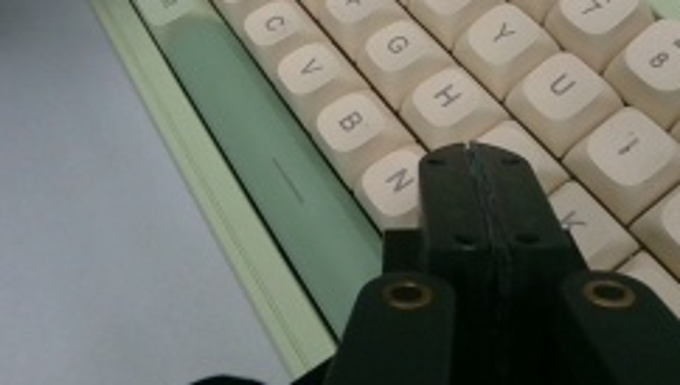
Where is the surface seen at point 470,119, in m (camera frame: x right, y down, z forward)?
(0.027, -0.015, 0.124)

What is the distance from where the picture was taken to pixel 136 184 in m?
0.179

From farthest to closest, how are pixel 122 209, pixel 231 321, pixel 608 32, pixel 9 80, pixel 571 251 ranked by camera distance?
pixel 9 80 → pixel 122 209 → pixel 231 321 → pixel 608 32 → pixel 571 251

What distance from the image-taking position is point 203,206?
145 mm

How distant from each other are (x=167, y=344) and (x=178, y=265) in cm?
2.0

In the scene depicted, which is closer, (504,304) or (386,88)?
(504,304)

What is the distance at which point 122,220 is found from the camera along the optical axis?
6.88 inches

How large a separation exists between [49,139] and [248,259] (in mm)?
99

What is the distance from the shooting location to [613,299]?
0.069 m

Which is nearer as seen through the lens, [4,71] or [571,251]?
[571,251]

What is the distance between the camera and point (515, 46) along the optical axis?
128mm

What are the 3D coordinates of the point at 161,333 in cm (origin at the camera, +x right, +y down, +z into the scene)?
(-4.3, 3.4, 15.6)

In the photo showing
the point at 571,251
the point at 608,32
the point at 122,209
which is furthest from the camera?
the point at 122,209

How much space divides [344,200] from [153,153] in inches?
3.07

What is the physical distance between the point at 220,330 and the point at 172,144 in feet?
0.153

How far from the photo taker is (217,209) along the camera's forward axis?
0.143 m

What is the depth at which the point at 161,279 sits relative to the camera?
0.535 feet

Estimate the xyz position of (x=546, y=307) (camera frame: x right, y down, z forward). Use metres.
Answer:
(0.026, 0.014, 0.075)

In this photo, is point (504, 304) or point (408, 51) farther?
point (408, 51)

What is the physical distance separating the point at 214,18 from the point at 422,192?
100 millimetres

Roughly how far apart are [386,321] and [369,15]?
0.096m

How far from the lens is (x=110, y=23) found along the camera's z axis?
183 millimetres

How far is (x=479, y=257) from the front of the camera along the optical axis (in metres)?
0.076
